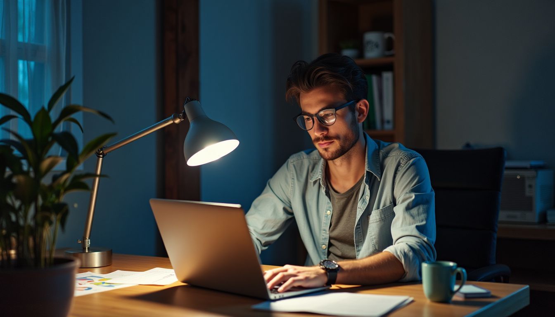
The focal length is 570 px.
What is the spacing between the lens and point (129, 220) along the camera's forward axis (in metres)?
2.37

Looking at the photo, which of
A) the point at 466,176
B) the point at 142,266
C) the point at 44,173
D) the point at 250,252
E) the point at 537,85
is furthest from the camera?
the point at 537,85

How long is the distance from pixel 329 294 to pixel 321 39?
86.6 inches

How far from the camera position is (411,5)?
9.90 feet

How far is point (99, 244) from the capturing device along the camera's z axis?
2.22 metres

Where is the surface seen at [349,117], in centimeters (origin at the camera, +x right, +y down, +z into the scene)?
(25, -14, 192)

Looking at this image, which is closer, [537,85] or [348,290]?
[348,290]

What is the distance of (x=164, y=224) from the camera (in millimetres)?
1387

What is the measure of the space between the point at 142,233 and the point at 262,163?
0.98m

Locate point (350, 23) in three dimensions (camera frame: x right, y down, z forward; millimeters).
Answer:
(440, -811, 3395)

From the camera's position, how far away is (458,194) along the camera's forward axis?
2.00m

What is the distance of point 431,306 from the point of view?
1146 millimetres

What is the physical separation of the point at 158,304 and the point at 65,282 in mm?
254

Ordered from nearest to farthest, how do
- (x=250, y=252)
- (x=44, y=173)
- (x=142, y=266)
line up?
(x=44, y=173), (x=250, y=252), (x=142, y=266)

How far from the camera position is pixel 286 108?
3.43 meters

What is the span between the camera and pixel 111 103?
2260mm

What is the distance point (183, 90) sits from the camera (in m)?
2.47

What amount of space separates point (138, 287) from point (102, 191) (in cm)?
95

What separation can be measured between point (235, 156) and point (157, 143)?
1.93ft

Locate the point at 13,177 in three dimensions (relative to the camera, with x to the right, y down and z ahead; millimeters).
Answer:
(-460, 33, 984)

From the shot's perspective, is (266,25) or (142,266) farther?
(266,25)

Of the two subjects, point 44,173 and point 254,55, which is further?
point 254,55

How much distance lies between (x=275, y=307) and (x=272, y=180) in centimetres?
95
